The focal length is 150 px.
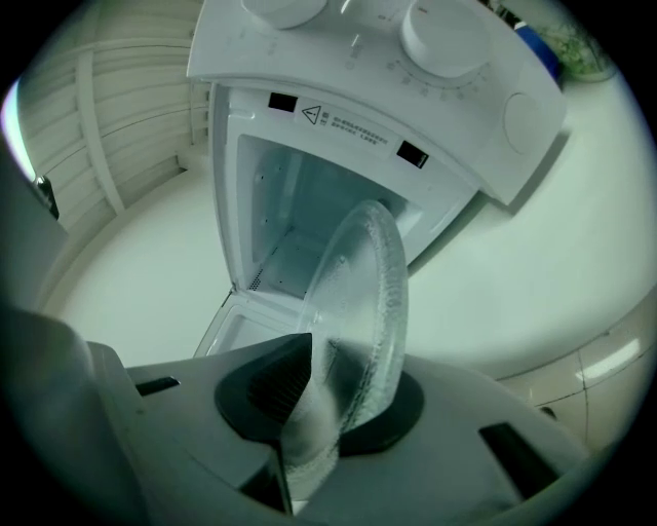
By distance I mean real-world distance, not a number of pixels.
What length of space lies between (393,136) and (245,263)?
0.28m

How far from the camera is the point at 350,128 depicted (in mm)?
92

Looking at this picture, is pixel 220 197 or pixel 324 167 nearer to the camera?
pixel 220 197

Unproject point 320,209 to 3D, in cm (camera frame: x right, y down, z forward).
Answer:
(-1.9, -14.0, 40.9)

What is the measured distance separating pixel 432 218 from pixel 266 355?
0.546 feet

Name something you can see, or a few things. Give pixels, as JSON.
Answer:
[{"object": "control panel", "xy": [431, 36]}]

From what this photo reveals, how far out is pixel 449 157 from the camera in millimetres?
88

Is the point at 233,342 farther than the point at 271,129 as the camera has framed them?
Yes

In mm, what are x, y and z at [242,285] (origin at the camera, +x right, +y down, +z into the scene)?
(-171, 49, 288)

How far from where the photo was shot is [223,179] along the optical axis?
139mm

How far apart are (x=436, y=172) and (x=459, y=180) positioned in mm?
23

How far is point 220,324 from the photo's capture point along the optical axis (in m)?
0.25

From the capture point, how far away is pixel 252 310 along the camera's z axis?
28.5 cm

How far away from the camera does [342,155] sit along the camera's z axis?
0.11 m

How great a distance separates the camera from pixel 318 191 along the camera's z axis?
37.5 cm

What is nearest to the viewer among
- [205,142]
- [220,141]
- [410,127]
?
[410,127]

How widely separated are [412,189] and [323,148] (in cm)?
7.9

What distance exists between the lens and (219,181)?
0.14 metres
